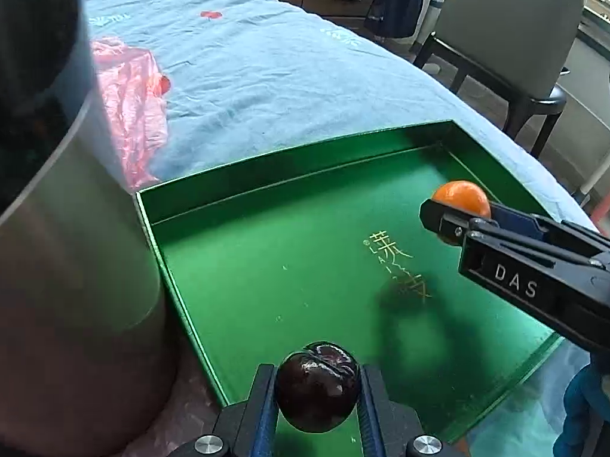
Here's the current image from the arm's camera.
Q: For a two-finger grasp, how wide is the dark plum at (316, 386)?
A: About 24 millimeters
Q: what is distance between the dark plum at (316, 386) and the green tray at (288, 259)
A: About 149 millimeters
Q: Which object has the greater depth, the orange at (462, 196) or the green tray at (288, 259)?
A: The green tray
Q: the depth at the dark plum at (316, 386)?
A: About 100 millimeters
